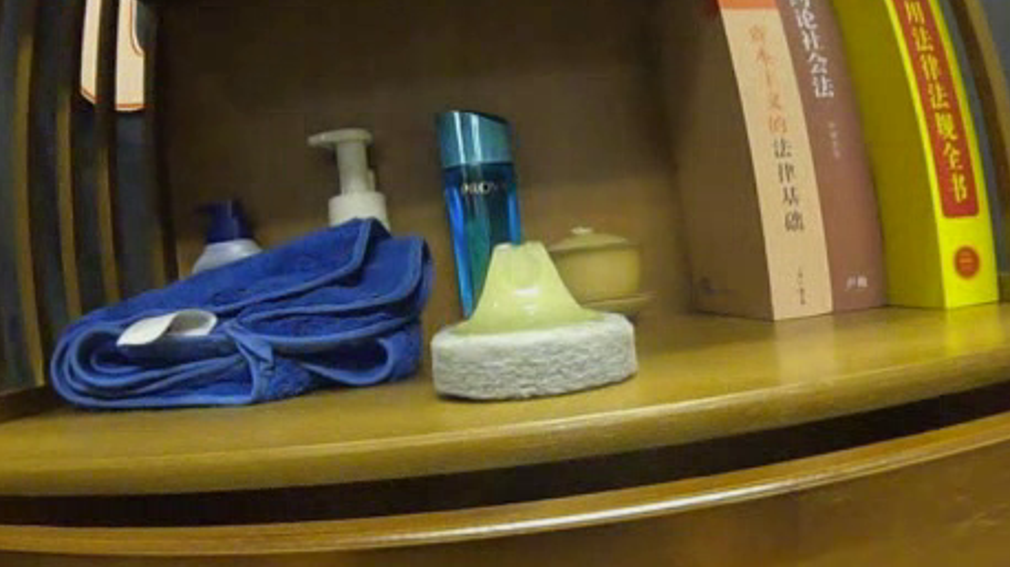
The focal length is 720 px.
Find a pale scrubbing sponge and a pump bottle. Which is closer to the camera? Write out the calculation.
Pale scrubbing sponge: pixel (530, 336), depth ≈ 26.7 cm
Pump bottle: pixel (349, 177), depth ≈ 57.3 cm
Comparison: 26.7 < 57.3
Closer: pale scrubbing sponge
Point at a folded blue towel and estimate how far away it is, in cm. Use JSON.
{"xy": [248, 327], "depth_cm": 34.3}
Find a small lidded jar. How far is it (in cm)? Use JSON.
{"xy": [594, 268], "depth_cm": 51.5}
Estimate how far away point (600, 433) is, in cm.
22.1
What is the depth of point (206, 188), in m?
0.60
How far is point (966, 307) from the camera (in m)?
0.35
